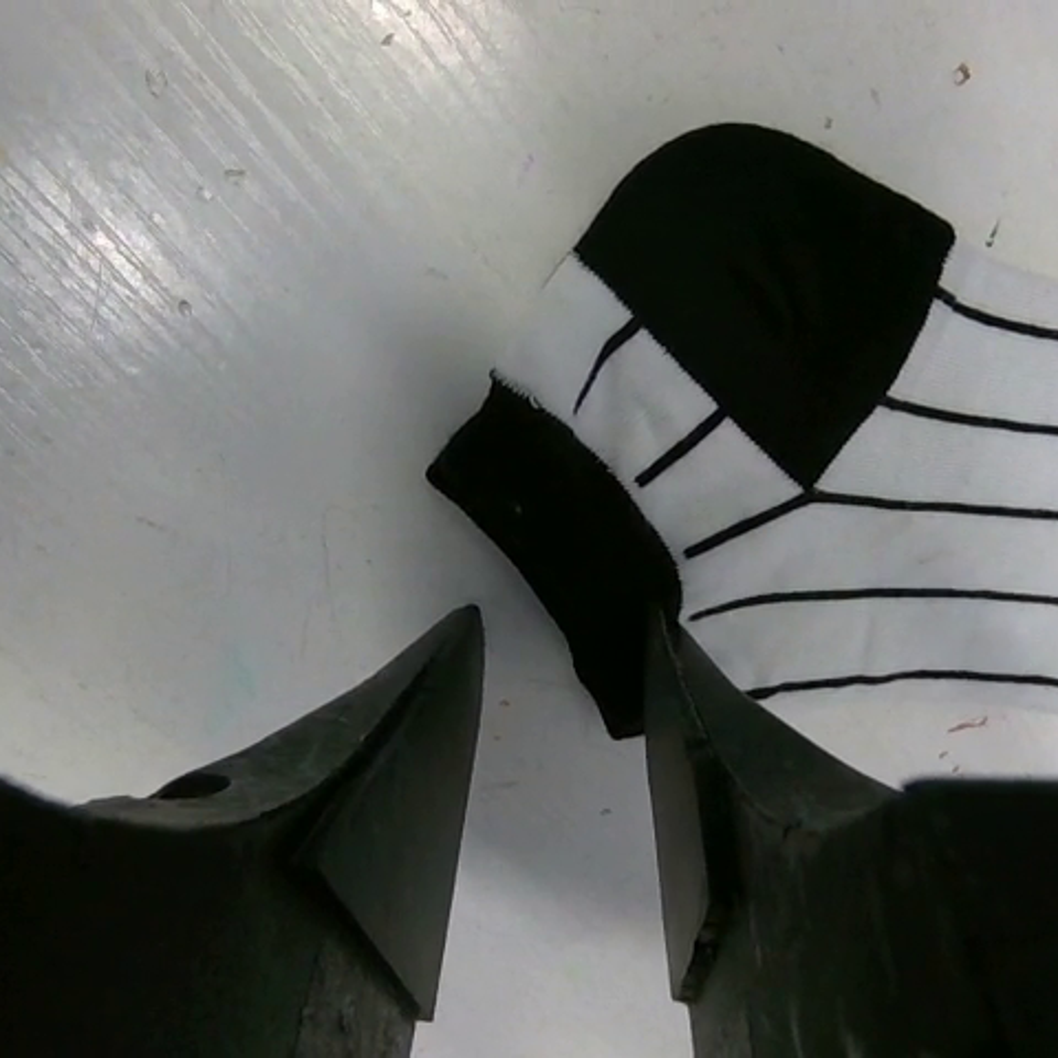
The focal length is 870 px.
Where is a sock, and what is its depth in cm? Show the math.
Position in the image: (904, 461)
Edges: (853, 700), (855, 173)
Span in pixels = √((855 - 853)² + (700 - 173)²) = 527 px
Physical span ≈ 9.7 cm
Distance = focal length · physical span / span in pixels = 870 · 9.7 / 527 = 16.0 cm
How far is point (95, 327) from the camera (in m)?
0.124
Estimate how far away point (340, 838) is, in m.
0.069
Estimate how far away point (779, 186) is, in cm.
13.3
